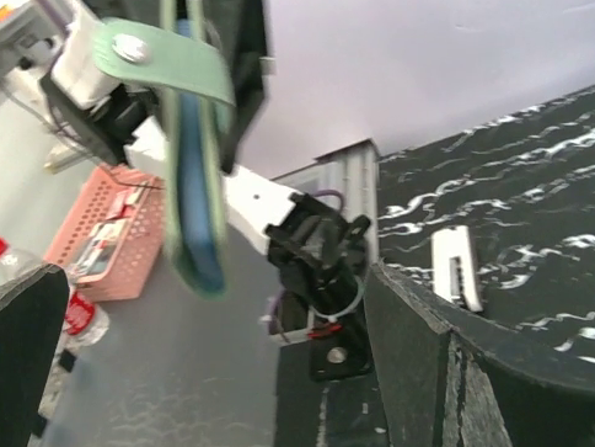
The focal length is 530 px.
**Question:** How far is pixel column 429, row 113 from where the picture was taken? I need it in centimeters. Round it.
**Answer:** 81 cm

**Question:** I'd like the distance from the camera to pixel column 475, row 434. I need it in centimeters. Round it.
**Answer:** 9 cm

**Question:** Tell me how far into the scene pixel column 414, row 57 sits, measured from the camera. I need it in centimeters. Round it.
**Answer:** 75 cm

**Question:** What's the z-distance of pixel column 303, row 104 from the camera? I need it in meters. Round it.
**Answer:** 0.81 m

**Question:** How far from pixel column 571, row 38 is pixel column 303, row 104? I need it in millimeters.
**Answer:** 360 mm

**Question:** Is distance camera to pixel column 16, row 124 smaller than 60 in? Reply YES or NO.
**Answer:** NO

